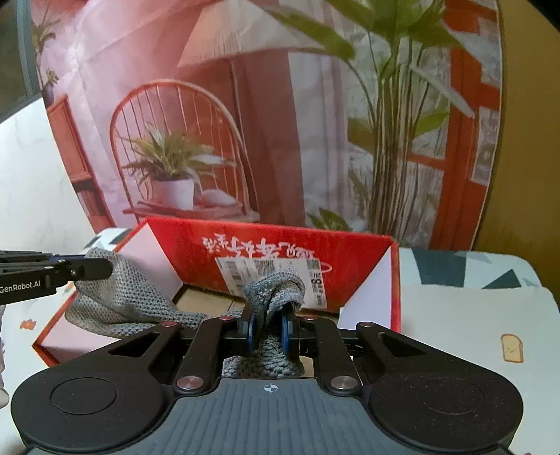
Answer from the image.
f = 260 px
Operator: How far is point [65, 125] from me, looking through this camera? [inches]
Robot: 23.9 in
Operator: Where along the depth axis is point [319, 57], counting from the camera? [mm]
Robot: 359 mm
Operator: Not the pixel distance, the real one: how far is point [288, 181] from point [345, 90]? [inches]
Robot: 8.8 in
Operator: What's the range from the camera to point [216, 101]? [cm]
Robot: 46.5 cm
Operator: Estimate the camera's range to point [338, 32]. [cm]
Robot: 31.8 cm
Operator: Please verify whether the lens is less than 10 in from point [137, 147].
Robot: no
